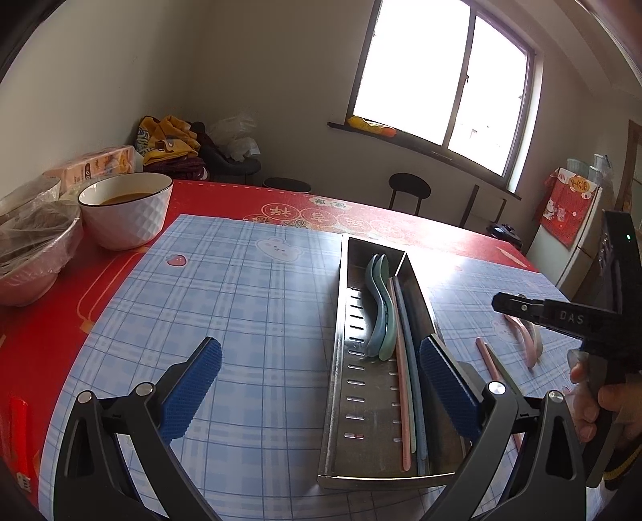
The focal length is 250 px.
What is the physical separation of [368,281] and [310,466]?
203mm

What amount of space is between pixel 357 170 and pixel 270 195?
863 mm

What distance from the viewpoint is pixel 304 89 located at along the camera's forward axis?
0.990 meters

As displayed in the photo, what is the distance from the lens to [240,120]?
0.865 meters

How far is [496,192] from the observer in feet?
4.532

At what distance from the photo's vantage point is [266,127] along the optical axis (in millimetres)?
1070

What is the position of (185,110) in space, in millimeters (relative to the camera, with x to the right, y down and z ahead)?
(-679, -798, 938)

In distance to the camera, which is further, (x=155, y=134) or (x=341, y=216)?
(x=155, y=134)

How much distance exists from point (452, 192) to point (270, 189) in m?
1.293

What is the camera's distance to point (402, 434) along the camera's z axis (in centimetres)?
14.5

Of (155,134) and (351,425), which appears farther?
(155,134)

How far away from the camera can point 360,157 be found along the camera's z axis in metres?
1.207

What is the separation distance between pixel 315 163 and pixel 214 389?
48.04 inches

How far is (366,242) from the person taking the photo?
32.0 cm

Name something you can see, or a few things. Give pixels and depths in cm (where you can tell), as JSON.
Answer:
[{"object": "pink chopstick", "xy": [403, 385], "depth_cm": 18.3}, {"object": "metal tray", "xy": [341, 361]}]

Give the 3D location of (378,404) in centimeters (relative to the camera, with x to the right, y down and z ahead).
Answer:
(4.6, 10.7, 16.7)

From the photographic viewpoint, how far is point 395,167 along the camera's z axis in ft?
4.111

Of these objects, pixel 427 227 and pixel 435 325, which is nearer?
pixel 435 325
